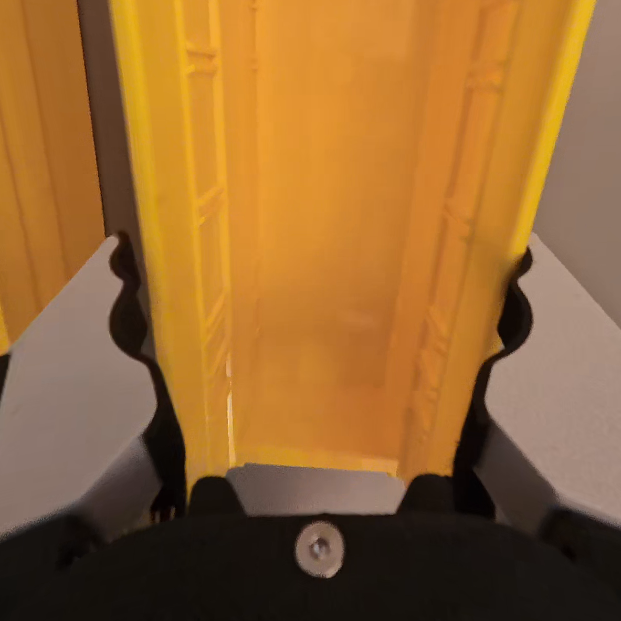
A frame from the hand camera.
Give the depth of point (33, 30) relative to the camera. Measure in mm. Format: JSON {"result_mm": 157}
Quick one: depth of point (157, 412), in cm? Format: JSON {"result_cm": 7.5}
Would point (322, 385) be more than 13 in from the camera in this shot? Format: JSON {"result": false}
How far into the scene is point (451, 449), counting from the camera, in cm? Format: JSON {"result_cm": 16.9}
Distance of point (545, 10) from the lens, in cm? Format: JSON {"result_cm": 9.0}
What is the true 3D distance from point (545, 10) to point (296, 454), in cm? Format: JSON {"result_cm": 20.7}
